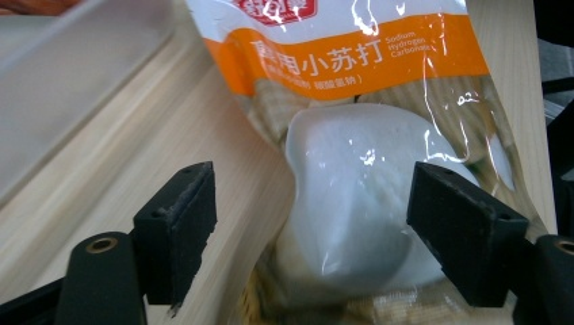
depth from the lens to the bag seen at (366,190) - 11.0 cm
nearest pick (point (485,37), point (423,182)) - point (423,182)
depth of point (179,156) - 13.9 cm
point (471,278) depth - 7.0 cm
